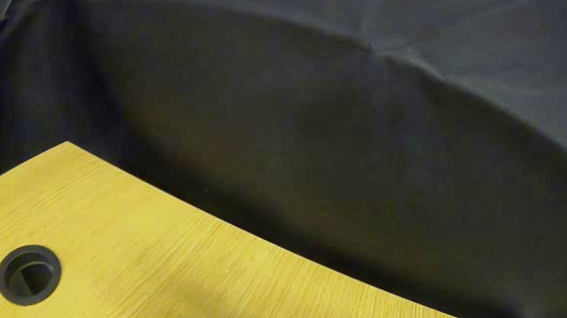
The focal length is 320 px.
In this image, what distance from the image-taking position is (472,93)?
155 millimetres

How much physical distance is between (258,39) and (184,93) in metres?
0.076

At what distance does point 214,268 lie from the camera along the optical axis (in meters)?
0.188

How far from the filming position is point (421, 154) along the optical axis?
0.180 meters

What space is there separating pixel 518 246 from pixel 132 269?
0.261 meters

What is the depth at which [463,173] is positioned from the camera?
172 mm

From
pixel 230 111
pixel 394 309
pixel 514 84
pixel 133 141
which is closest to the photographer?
pixel 514 84

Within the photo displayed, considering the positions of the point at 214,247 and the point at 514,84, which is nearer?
the point at 514,84

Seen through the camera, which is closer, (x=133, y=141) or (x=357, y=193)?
(x=357, y=193)

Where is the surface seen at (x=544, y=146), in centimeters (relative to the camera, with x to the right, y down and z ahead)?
(15.1, -1.9, 14.3)

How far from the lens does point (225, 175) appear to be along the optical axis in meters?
0.248

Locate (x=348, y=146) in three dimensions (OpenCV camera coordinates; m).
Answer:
(0.041, -0.009, 0.199)

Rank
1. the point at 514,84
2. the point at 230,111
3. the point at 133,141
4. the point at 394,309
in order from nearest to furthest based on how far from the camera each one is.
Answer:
the point at 514,84 → the point at 394,309 → the point at 230,111 → the point at 133,141

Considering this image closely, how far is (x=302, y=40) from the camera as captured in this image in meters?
0.187

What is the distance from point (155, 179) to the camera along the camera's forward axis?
0.928ft

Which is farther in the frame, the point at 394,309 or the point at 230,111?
the point at 230,111

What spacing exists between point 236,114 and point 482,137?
162 millimetres

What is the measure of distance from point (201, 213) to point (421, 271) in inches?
6.94

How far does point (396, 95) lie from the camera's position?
175 millimetres

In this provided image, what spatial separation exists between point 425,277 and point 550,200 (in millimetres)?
118

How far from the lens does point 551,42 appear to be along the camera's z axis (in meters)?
0.123

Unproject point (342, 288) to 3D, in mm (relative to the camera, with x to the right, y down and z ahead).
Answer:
(38, 99, 194)

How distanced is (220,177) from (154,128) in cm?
8.0
